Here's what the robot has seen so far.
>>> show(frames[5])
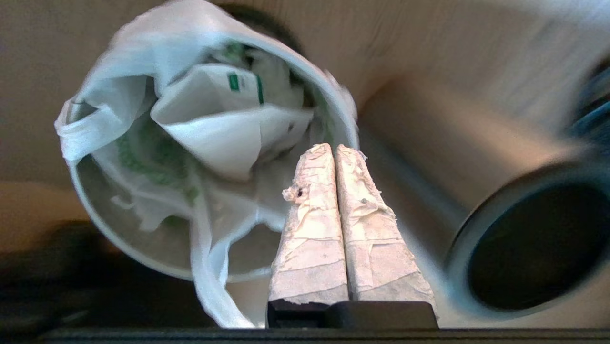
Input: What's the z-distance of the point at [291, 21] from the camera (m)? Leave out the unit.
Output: 0.454
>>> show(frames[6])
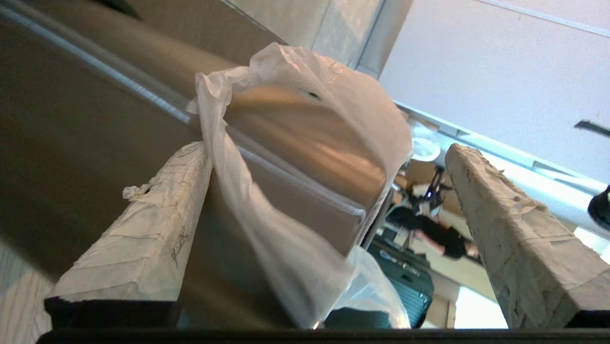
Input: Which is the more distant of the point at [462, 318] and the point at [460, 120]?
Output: point at [462, 318]
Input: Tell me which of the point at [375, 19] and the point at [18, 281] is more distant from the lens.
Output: point at [375, 19]
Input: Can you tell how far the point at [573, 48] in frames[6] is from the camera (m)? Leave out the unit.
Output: 0.818
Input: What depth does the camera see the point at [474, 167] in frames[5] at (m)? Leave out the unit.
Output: 0.294
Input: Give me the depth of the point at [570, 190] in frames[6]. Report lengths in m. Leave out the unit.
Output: 1.268
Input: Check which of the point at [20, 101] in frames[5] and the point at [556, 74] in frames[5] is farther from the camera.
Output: point at [556, 74] in frames[5]
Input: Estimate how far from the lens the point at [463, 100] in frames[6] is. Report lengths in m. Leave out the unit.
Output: 0.925
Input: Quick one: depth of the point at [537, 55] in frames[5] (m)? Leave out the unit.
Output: 0.547
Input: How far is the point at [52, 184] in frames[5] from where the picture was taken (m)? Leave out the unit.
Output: 0.502
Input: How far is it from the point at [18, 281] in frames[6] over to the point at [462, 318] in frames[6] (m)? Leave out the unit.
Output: 1.566
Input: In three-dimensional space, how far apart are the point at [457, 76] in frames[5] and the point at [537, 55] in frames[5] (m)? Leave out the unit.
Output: 0.153
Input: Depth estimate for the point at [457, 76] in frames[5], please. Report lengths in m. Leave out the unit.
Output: 0.539
